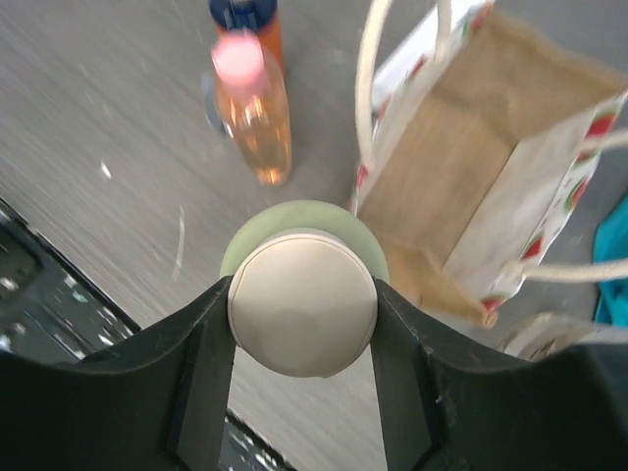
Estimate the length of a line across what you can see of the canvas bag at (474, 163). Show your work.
Actual size ~ 17.5 cm
Edge pixels: (362, 163), (597, 163)
Size in pixels = 597 - 362 = 235 px
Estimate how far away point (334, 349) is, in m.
0.122
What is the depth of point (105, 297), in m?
0.421
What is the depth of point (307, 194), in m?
0.431
